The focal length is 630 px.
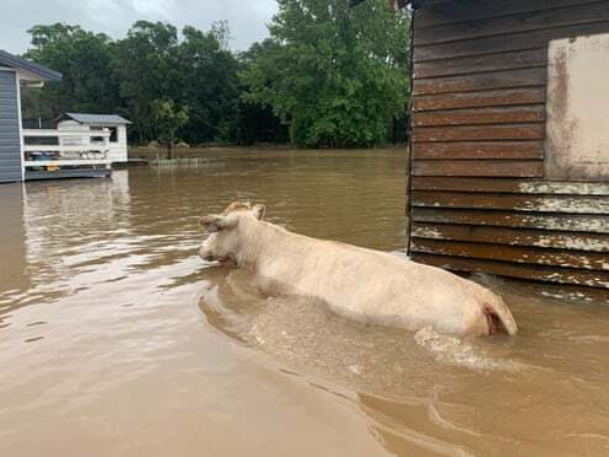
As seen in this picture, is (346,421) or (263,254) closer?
(346,421)

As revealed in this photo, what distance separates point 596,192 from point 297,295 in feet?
10.4

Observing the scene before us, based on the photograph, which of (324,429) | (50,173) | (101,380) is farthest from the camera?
(50,173)

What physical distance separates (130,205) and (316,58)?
153 feet

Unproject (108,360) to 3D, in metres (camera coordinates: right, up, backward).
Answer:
(-1.52, -1.03, -4.86)

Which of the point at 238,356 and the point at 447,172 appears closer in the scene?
the point at 238,356

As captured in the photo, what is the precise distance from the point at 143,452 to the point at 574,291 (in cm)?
490

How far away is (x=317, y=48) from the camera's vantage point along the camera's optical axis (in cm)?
5973

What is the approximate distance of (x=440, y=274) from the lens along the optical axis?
5.27m

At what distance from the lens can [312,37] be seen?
6081cm

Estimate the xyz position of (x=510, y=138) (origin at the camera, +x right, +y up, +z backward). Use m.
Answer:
(2.27, 1.00, -7.06)

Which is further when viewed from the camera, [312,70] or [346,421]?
[312,70]

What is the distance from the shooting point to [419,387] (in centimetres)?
427

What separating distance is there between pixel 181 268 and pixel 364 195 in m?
9.55

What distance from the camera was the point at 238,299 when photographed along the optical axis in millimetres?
6540

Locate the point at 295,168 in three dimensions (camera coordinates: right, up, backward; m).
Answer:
(-0.44, 2.82, -29.86)

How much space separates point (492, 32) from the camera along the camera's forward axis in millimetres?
7093

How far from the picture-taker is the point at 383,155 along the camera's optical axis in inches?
1713

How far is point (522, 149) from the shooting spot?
22.9 ft

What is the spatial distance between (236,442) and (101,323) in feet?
8.78

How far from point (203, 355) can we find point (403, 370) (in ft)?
5.16

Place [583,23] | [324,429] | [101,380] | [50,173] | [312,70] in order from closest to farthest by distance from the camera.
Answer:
[324,429]
[101,380]
[583,23]
[50,173]
[312,70]

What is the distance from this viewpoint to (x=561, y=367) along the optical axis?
4682 mm
